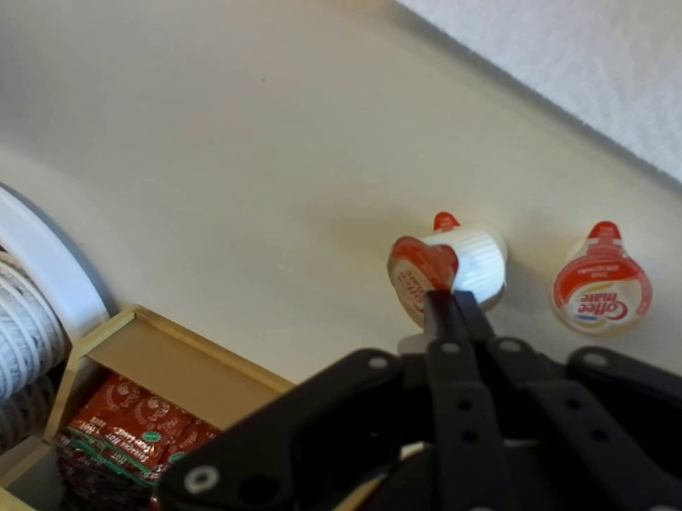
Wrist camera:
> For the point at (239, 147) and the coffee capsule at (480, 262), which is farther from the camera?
The point at (239, 147)
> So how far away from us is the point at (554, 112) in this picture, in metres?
0.196 m
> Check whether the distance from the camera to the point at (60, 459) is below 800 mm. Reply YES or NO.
YES
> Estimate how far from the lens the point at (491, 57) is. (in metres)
0.182 m
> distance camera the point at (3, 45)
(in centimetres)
30.7 cm
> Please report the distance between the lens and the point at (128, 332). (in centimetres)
34.6 cm
